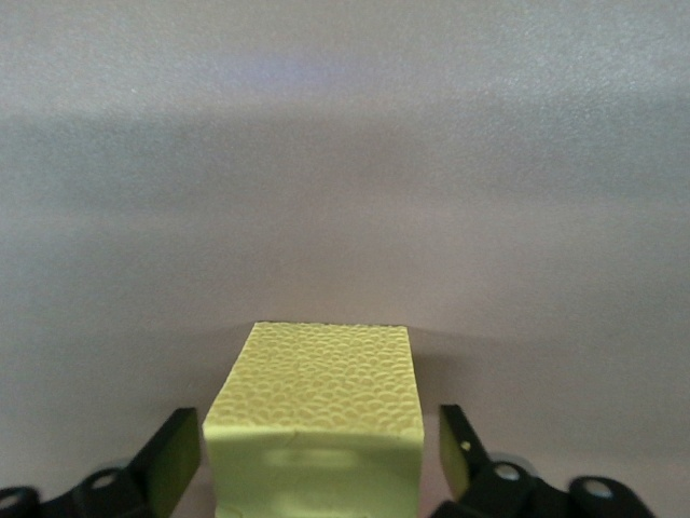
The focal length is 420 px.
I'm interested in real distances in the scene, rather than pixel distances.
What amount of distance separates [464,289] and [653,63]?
0.302 feet

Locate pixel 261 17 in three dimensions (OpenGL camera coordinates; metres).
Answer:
(-0.027, 0.075, -0.129)

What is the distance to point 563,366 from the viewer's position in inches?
6.41

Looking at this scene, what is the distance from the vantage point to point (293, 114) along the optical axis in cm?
13.8

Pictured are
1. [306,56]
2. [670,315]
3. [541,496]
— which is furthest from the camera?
[670,315]

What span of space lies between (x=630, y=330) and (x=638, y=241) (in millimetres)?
36

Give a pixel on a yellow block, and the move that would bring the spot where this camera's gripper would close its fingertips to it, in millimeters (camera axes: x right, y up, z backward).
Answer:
(314,416), offset (2, 19, 53)

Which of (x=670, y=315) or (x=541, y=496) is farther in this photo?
(x=670, y=315)

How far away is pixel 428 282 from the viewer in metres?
0.154

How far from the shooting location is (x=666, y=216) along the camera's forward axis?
142mm

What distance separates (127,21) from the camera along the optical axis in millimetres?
130

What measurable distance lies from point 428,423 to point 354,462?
7.7cm

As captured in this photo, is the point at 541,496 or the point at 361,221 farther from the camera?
the point at 361,221

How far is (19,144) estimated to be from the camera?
0.145 metres

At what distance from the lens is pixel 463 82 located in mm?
132

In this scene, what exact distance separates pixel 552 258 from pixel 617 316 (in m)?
0.036

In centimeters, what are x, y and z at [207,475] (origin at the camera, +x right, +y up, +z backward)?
(-6.4, -9.8, -19.0)

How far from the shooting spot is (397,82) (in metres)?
0.133
